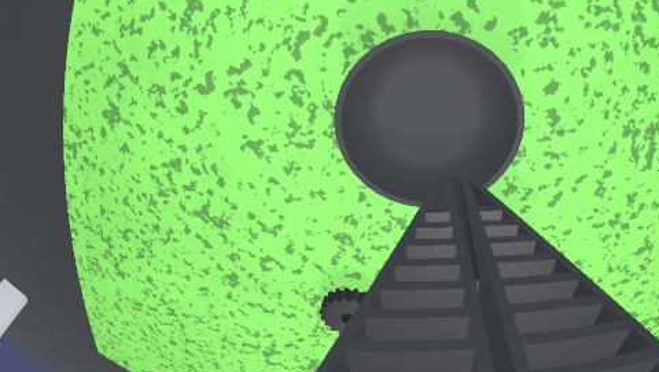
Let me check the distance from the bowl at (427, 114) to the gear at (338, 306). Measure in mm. 136 mm.
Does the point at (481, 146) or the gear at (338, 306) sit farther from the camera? The gear at (338, 306).
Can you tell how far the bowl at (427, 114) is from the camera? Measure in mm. 168 mm.
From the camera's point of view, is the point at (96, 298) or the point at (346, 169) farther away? The point at (96, 298).
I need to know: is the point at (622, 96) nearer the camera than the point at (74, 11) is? Yes.
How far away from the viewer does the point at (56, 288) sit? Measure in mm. 2024 mm.
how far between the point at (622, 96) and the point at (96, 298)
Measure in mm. 452 mm.
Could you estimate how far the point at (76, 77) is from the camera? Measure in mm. 205 mm.
